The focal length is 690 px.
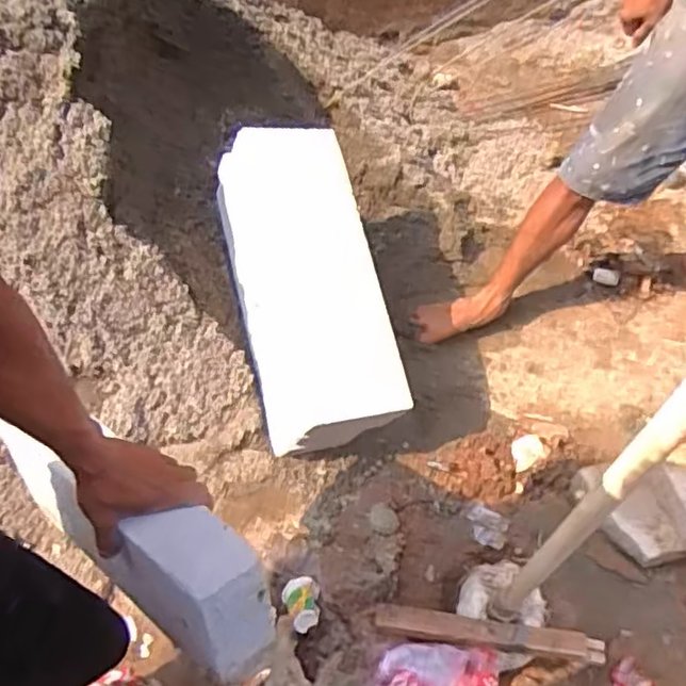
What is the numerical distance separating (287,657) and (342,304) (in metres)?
0.639

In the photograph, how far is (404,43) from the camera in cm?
182.0

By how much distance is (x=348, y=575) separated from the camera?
1.248 metres

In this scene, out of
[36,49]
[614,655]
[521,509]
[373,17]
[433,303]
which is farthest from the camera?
[373,17]

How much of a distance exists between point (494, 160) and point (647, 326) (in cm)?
55.4

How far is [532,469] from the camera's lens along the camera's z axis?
1358 millimetres

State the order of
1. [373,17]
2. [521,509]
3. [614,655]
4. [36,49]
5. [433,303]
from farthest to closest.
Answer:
[373,17], [433,303], [521,509], [614,655], [36,49]

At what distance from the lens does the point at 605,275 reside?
1.615 metres

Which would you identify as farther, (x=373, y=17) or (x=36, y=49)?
(x=373, y=17)

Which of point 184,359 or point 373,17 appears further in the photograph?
point 373,17

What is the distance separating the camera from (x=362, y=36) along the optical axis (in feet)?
5.794

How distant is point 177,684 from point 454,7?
1.639m

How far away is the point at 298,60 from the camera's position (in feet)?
5.191

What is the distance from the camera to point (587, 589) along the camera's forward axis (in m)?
1.291

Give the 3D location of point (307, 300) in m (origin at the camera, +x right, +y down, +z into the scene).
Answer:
(-0.069, -0.082, 1.335)

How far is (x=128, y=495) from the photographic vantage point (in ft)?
2.196

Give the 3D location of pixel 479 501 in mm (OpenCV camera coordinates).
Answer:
(269, 311, 1350)

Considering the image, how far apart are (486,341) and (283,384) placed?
19.70 inches

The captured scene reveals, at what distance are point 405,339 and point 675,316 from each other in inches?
24.64

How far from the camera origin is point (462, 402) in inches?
57.84

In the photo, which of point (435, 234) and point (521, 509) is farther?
point (435, 234)

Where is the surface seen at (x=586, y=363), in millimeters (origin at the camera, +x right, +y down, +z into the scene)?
(537, 46, 1514)

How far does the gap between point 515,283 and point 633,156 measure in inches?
15.21
